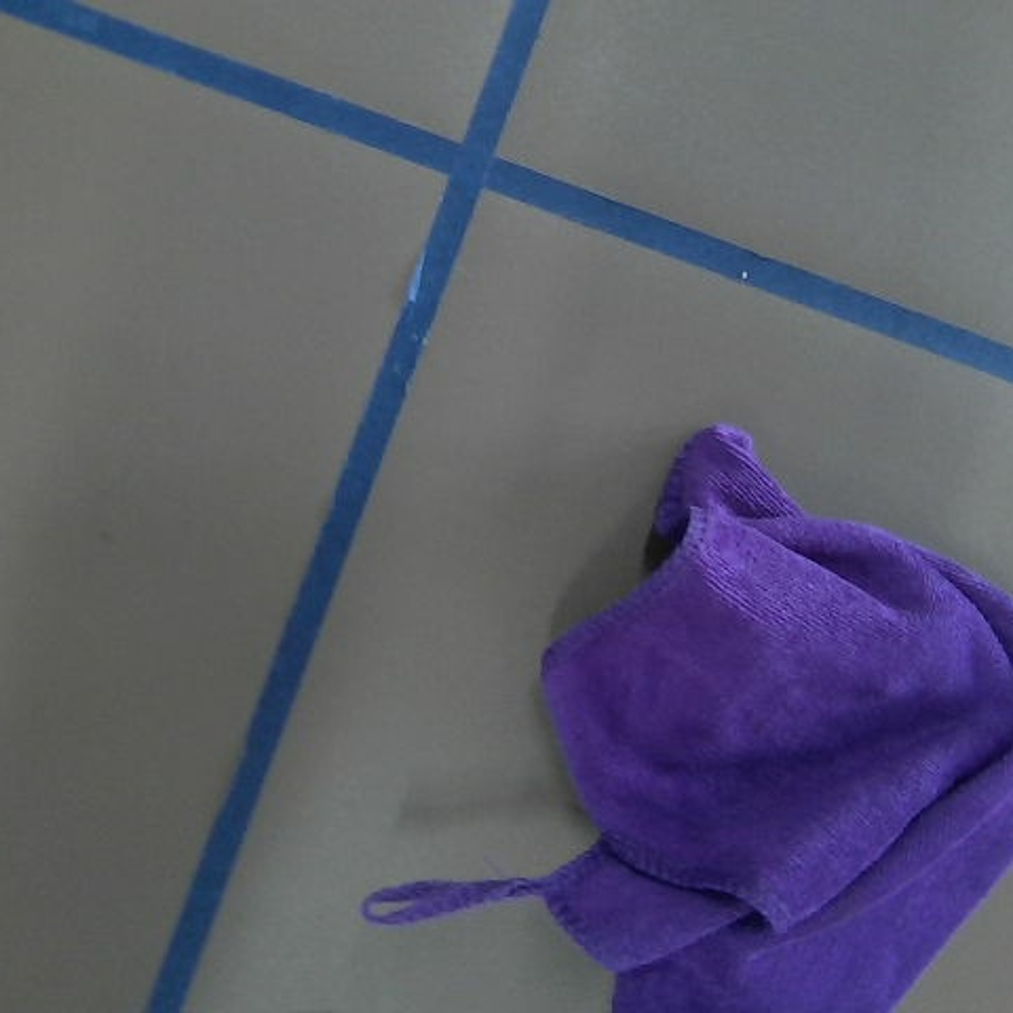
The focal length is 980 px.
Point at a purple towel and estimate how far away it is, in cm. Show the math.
Pixel: (811, 722)
Opposite edges: (546, 656), (946, 938)
Apparent size = √((946 − 546)² + (938 − 656)²) = 489 px
Physical size ≈ 14.3 cm
Distance from the camera = focal length × physical size ÷ apparent size = 980 × 14.3 ÷ 489 = 28.7 cm
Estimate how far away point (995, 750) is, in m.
0.272
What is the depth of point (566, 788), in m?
0.297
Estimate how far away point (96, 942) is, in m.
0.286
